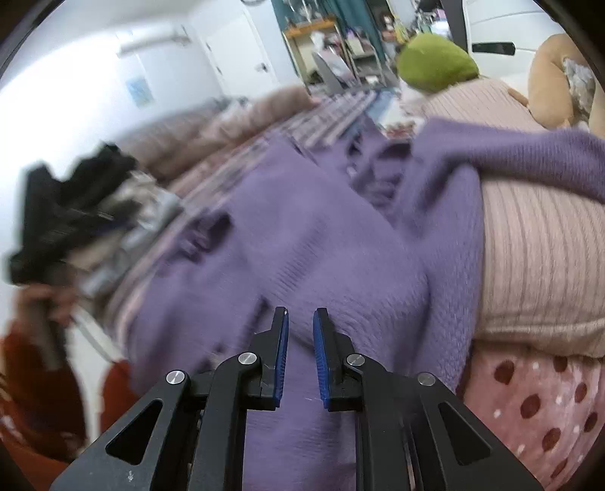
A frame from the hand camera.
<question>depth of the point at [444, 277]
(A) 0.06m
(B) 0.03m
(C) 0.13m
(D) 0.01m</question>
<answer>C</answer>
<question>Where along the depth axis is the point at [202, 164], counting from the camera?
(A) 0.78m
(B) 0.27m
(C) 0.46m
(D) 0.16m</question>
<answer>A</answer>
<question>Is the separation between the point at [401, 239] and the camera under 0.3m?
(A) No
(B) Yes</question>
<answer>B</answer>
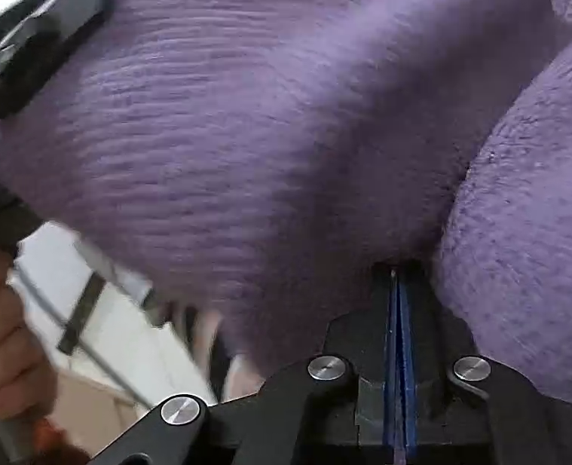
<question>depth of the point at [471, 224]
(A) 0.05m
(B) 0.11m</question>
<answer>B</answer>
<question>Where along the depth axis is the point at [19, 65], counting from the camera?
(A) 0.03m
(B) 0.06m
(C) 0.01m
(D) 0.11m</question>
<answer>D</answer>
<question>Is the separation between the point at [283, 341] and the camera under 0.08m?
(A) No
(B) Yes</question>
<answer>A</answer>
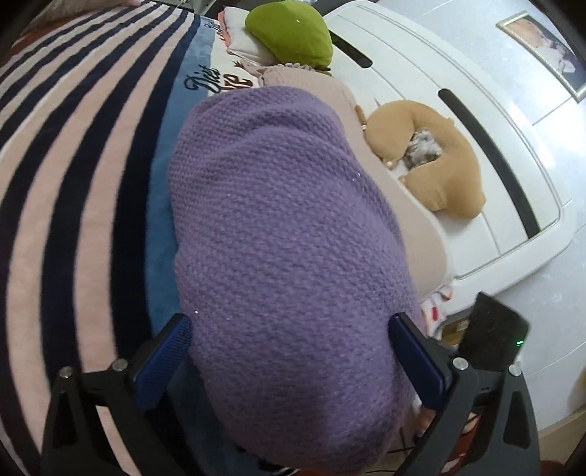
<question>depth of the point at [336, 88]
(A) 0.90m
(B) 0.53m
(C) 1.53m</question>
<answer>B</answer>
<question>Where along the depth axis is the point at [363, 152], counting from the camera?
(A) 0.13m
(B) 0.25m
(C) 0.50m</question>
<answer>C</answer>
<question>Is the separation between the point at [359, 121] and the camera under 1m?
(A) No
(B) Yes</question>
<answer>B</answer>
